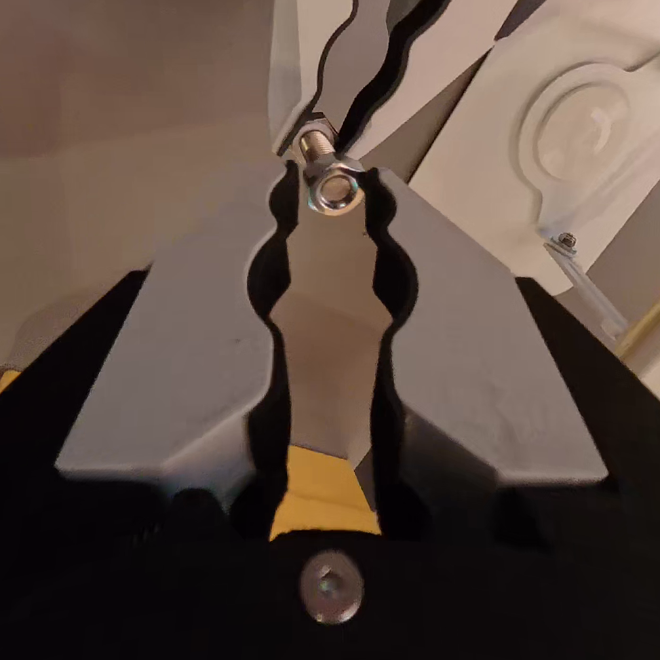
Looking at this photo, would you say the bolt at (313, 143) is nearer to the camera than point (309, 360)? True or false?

True.

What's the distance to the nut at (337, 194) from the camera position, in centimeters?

14.5 cm.

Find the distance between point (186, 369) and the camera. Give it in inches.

3.1 in.

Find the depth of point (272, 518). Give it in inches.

14.3 in.

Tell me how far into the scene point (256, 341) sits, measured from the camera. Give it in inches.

3.3 in.

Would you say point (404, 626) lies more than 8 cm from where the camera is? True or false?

False.

